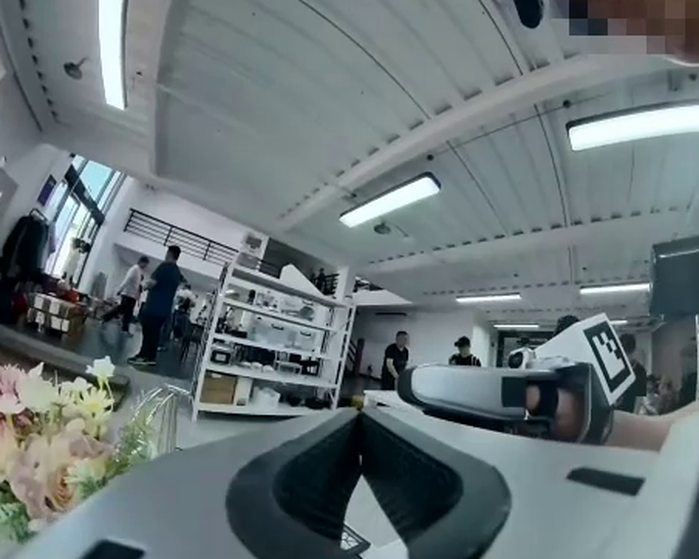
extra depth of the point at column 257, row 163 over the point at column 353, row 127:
0.60 metres
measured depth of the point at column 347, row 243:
3.90 metres
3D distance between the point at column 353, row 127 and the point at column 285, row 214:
1.90 metres
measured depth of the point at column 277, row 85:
1.47 metres
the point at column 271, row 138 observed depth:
2.01 metres
